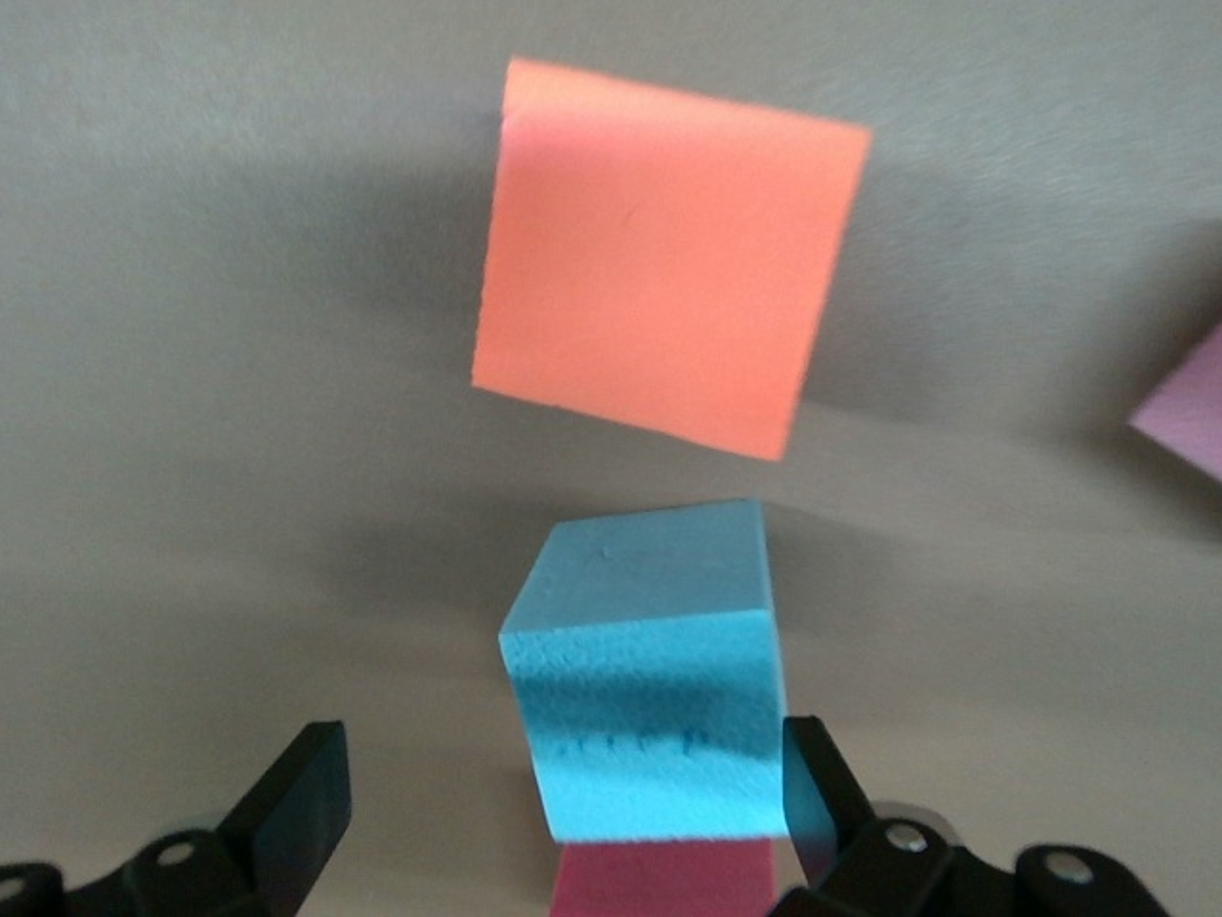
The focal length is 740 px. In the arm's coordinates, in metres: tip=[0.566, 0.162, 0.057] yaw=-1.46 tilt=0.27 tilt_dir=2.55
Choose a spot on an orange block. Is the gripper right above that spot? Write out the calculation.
Orange block: at (659, 277)
Where the gripper would land: (567, 730)
Offset right in the picture ≈ 0.019 m
Offset up in the picture ≈ 0.099 m
Picture right, in the arm's axes = (cos(yaw), sin(yaw)) = (cos(-1.46), sin(-1.46)) = (0.111, -0.994)
Picture up, in the arm's axes = (-sin(yaw), cos(yaw)) = (0.994, 0.111)
Move = offset right * picture right + offset up * picture up = 0.019 * (0.111, -0.994) + 0.099 * (0.994, 0.111) = (0.101, -0.008) m
New position = tip + move = (0.566, 0.162) + (0.101, -0.008) = (0.667, 0.154) m
Length of the move = sqrt(0.101^2 + (-0.008)^2) = 0.101 m
Lined up (within 0.02 m)? 0.101 >= 0.02, so no
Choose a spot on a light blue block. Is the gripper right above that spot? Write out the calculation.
Light blue block: at (652, 671)
Where the gripper would land: (567, 730)
Offset right in the picture ≈ 0.019 m
Offset up in the picture ≈ 0.021 m
Picture right, in the arm's axes = (cos(yaw), sin(yaw)) = (cos(-1.46), sin(-1.46)) = (0.111, -0.994)
Picture up, in the arm's axes = (-sin(yaw), cos(yaw)) = (0.994, 0.111)
Move = offset right * picture right + offset up * picture up = 0.019 * (0.111, -0.994) + 0.021 * (0.994, 0.111) = (0.023, -0.017) m
New position = tip + move = (0.566, 0.162) + (0.023, -0.017) = (0.589, 0.145) m
Length of the move = sqrt(0.023^2 + (-0.017)^2) = 0.029 m
Lined up (within 0.02 m)? 0.029 >= 0.02, so no
